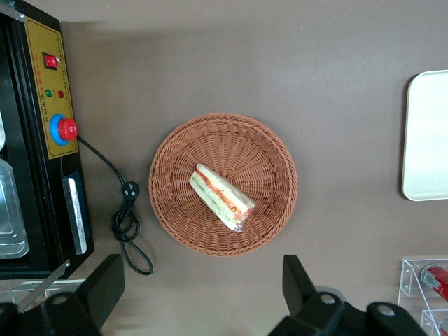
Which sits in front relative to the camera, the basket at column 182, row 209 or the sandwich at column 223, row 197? the sandwich
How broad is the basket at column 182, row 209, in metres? 0.291 m
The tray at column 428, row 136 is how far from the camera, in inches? 21.9 in
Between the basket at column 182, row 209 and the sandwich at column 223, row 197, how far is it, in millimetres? 136 mm
